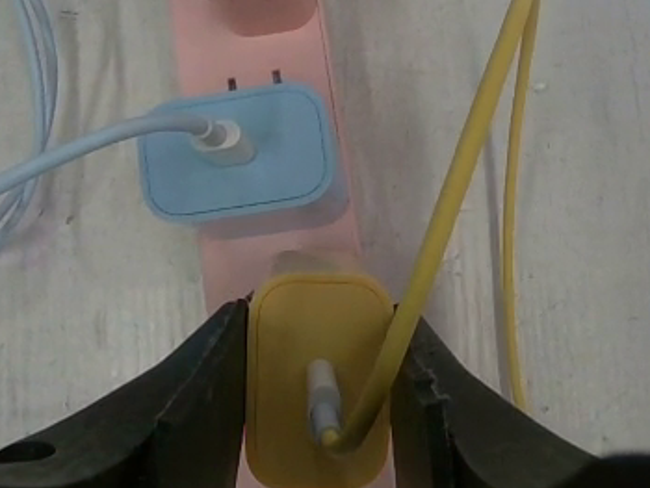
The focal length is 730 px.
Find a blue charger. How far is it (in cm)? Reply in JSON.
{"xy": [290, 188], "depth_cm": 15.5}
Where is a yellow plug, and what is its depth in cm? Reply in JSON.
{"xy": [316, 314], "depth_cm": 13.3}
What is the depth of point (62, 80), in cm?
23.5
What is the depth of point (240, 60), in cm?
20.0
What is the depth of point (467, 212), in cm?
22.3
